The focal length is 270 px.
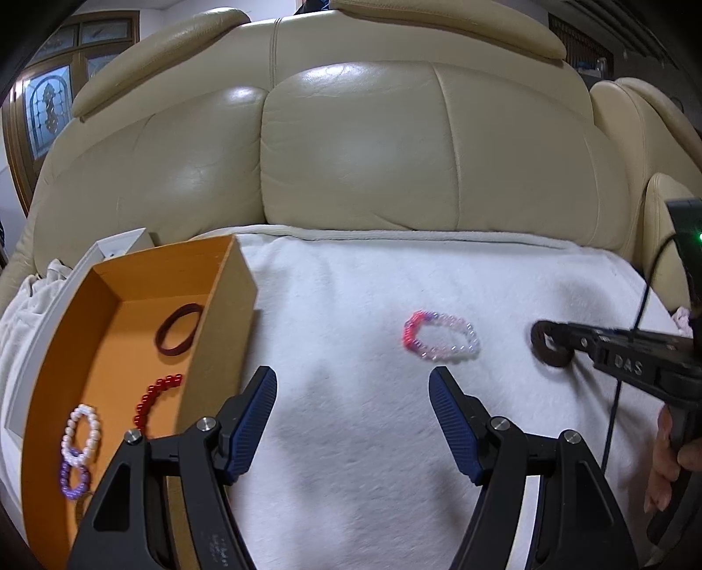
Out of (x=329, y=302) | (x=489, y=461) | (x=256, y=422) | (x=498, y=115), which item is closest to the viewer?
(x=489, y=461)

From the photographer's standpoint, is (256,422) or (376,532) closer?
(256,422)

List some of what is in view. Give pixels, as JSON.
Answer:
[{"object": "tie", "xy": [542, 349]}, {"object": "white lid", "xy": [119, 244]}, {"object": "orange box", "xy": [110, 351]}]

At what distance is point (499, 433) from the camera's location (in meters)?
0.067

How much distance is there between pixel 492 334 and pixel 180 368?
249 mm

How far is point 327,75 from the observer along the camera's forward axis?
11.01 inches

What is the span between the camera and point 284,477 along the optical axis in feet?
0.428

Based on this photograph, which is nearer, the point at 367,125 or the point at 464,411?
the point at 464,411

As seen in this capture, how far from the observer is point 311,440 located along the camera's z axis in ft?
0.481

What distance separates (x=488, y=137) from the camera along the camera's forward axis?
257 millimetres

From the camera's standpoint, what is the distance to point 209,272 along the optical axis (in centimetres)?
20.8

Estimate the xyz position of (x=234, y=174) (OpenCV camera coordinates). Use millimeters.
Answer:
(-160, -174, 316)

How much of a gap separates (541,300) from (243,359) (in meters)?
0.277

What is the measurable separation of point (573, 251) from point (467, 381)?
0.302 metres

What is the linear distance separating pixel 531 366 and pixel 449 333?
73mm

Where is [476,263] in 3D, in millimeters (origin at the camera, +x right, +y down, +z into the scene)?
(133, -40, 264)

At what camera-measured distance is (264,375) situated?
0.104 metres

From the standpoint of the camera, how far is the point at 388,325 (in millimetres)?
208
